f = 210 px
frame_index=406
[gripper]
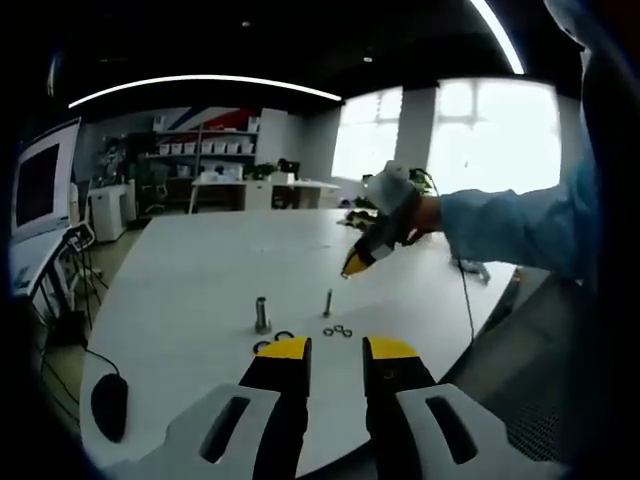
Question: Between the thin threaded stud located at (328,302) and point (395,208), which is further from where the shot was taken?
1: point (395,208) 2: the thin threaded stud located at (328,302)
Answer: 2

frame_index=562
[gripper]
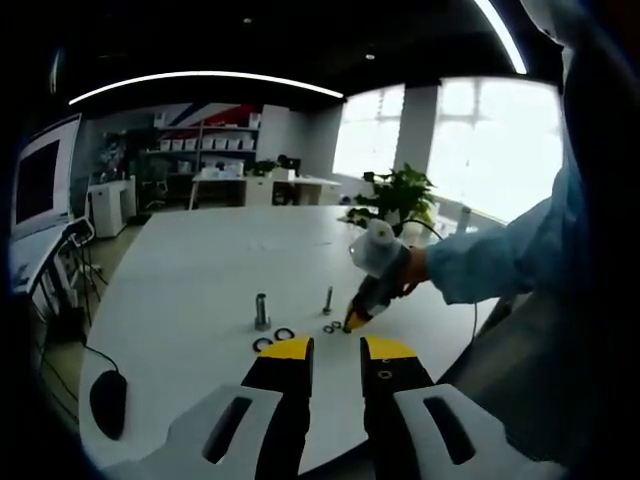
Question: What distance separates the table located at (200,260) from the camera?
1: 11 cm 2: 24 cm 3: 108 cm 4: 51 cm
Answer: 4

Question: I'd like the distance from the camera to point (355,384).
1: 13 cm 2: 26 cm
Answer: 2

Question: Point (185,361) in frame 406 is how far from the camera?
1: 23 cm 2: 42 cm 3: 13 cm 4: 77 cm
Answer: 1

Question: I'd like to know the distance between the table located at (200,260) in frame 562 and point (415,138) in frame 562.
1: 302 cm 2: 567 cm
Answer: 1

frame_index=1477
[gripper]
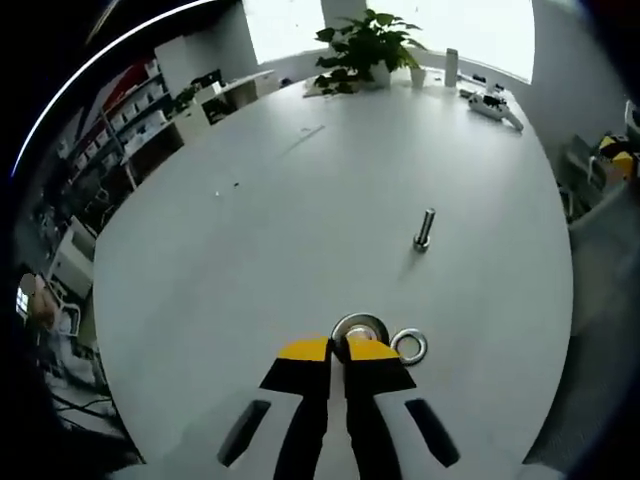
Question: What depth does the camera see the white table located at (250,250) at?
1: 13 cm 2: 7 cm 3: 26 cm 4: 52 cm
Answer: 3

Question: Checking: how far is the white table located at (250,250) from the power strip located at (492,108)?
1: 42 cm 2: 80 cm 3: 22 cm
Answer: 2

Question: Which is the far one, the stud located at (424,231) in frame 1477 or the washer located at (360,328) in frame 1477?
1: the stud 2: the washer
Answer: 1

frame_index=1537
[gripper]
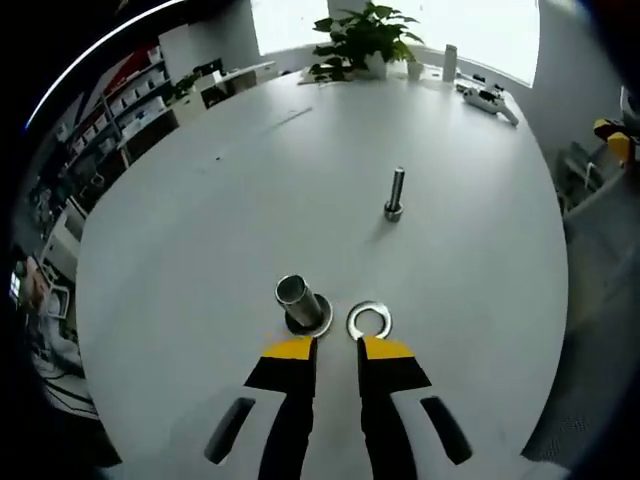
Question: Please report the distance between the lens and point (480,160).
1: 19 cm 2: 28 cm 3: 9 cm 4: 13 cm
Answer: 2

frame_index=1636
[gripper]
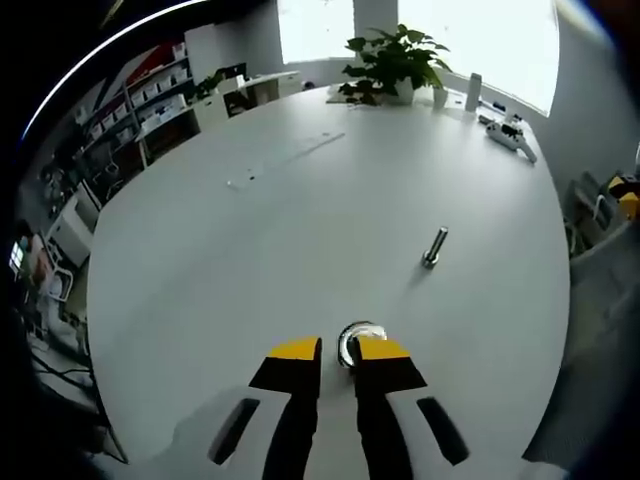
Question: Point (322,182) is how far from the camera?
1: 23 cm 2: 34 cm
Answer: 2

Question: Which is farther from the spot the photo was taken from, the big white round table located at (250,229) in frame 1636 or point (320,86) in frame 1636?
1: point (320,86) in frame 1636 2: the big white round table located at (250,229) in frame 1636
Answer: 1

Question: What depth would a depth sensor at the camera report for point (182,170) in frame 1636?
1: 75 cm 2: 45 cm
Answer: 2

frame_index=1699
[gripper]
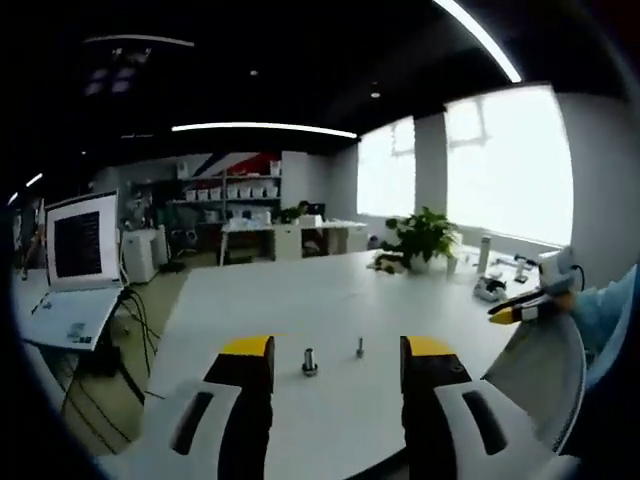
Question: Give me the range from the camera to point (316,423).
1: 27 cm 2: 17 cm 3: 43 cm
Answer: 1

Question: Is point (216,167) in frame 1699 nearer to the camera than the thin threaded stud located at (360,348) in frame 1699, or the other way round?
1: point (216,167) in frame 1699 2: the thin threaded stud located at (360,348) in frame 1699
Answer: 2

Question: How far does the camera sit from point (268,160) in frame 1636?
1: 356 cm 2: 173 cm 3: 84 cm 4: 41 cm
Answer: 4

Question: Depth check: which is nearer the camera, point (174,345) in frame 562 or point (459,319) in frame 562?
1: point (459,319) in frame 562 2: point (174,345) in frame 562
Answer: 2

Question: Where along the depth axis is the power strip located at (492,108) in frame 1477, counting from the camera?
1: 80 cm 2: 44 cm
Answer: 2

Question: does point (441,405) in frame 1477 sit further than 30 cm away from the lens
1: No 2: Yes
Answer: 1

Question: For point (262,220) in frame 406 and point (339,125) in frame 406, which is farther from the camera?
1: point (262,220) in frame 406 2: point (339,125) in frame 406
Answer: 2

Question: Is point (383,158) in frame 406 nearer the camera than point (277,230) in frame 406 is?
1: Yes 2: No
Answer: 2

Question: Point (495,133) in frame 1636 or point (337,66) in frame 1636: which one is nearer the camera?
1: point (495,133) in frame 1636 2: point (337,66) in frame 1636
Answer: 1

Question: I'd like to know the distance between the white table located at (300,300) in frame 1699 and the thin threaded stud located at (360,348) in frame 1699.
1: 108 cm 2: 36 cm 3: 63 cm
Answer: 2

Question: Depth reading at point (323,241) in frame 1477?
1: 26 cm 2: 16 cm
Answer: 1

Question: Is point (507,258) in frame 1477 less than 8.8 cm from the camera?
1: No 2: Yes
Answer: 1

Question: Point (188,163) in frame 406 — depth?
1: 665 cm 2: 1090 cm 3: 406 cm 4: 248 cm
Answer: 3

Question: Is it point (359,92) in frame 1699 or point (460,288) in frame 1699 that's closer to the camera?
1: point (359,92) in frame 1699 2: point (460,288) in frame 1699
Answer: 2

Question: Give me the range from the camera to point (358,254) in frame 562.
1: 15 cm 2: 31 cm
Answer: 2

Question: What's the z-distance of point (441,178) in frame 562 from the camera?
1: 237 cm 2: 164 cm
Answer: 1

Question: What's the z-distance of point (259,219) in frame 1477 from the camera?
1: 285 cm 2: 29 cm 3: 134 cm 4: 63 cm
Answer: 2

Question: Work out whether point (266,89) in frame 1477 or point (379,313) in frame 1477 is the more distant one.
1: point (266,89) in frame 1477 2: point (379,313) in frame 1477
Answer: 1

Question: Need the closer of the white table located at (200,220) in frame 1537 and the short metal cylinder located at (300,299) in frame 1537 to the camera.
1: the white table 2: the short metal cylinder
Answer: 2

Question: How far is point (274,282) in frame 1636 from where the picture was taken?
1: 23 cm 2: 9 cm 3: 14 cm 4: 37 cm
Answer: 1

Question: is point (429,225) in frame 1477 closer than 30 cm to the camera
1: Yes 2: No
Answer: 1

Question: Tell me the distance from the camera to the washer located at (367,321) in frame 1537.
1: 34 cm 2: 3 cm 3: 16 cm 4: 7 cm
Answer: 3

